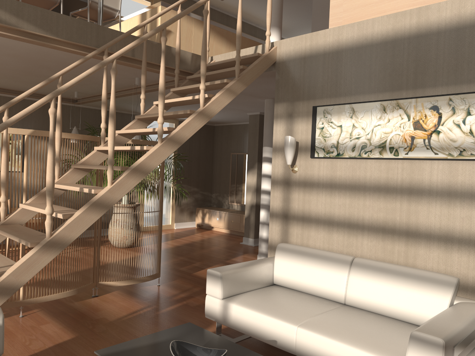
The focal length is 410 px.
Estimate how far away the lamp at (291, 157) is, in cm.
396.9
